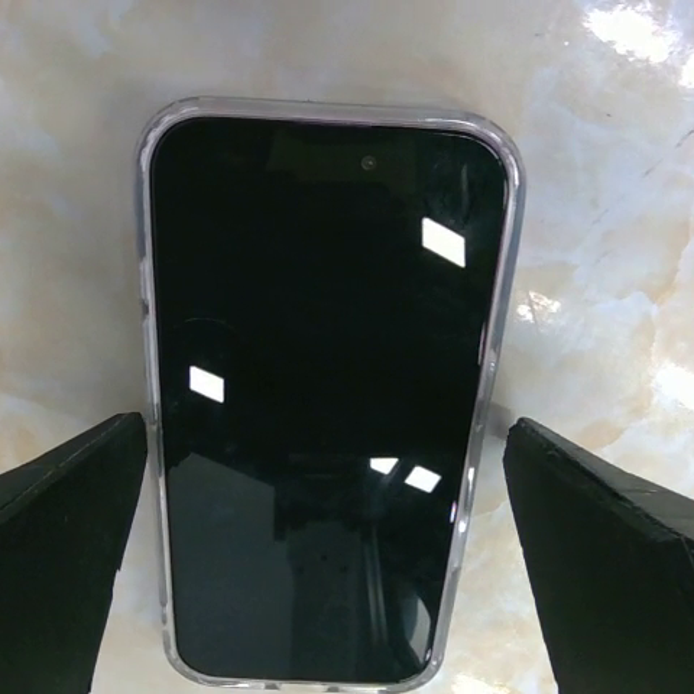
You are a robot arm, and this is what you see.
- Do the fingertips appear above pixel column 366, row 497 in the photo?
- Yes.
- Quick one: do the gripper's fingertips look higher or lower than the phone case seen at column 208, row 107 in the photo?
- In the photo, the gripper's fingertips appear lower than the phone case seen at column 208, row 107.
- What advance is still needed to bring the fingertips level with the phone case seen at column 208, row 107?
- Estimated 33 mm.
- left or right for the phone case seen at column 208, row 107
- Pretty sure it's left.
